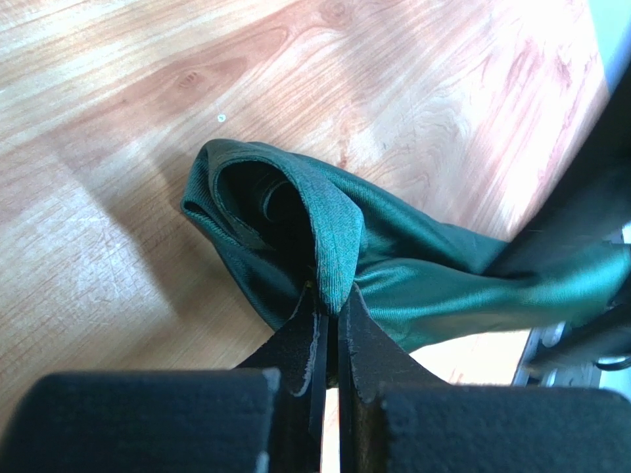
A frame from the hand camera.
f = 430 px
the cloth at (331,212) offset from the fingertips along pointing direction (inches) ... 0.3
